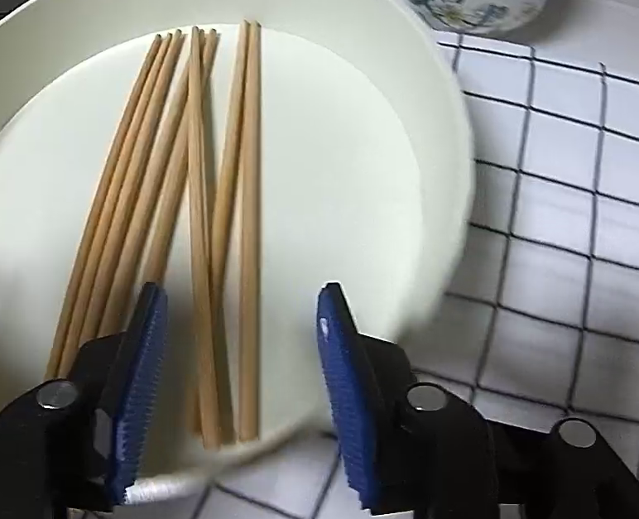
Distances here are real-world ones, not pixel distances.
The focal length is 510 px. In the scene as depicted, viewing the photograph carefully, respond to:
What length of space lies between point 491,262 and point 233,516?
16.5 cm

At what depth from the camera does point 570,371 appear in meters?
0.216

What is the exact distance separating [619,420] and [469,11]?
0.232m

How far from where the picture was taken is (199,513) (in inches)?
7.82

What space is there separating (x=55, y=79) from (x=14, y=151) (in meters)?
0.060

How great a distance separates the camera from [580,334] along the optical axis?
22.2 cm

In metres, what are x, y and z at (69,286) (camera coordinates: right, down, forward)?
(-0.115, 0.016, 0.218)

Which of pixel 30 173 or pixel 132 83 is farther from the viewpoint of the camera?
pixel 132 83

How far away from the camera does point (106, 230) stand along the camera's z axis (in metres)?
0.232

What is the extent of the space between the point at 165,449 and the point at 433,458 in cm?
15.5

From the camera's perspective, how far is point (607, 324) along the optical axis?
22.2 cm

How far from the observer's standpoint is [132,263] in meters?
0.224

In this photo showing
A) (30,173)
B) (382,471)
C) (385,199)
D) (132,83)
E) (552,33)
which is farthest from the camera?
(552,33)

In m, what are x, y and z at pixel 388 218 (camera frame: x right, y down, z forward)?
(0.032, -0.018, 0.230)

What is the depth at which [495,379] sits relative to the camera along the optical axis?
218mm

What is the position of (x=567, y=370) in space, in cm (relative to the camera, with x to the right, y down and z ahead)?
(11.7, 5.5, 21.6)

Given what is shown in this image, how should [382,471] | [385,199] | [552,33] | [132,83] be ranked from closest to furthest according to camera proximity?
1. [382,471]
2. [385,199]
3. [132,83]
4. [552,33]

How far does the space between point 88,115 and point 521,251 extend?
254 millimetres

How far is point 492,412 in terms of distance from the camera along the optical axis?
213 mm

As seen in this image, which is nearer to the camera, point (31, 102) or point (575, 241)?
point (575, 241)

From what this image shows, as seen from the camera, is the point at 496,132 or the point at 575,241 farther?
the point at 496,132

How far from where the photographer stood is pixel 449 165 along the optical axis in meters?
0.190

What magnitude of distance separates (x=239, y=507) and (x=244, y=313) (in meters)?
0.086
